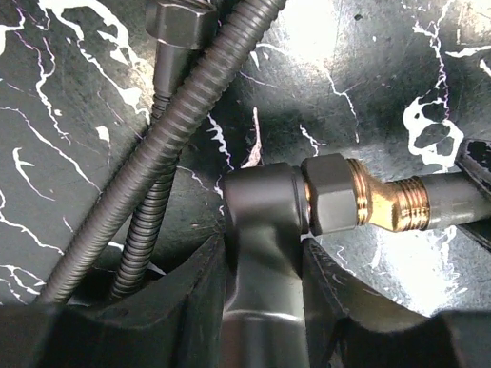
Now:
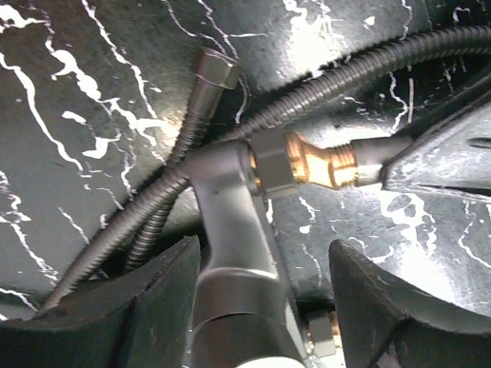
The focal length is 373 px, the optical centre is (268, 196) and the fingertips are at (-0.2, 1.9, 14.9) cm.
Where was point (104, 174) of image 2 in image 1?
[7, 85]
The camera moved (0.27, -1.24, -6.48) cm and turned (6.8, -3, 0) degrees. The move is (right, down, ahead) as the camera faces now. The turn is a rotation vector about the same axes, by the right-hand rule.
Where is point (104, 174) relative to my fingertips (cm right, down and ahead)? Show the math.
Same point in image 1: (7, 85)
Lens distortion: small
Without the rotation = (7, 85) rotated by (-6.8, 3, 0) degrees = (42, 135)
Shift in x = 42 - 104 = -62 px
Pixels from centre = 42 - 268 = -226 px
Depth = (focal length * move right - pixels from centre * move ahead) / shift = (373 * 0.27 - (-226) * (-6.48)) / (-62) = (100.71 - 1464.48) / (-62) = -1363.77 / (-62) = 22.0 cm
Right of the camera = (x - centre x) * depth / focal length = (104 - 268) * 22.0 / 373 = -9.7 cm
Down from the camera = (y - centre y) * depth / focal length = (174 - 196) * 22.0 / 373 = -1.3 cm
From the fingertips = (right, down, depth) - fingertips = (-9.7, -1.3, 22.0) - (-0.2, 1.9, 14.9) = (-9.5, -3.2, 7.1) cm
Is that point where the fingertips would close? no
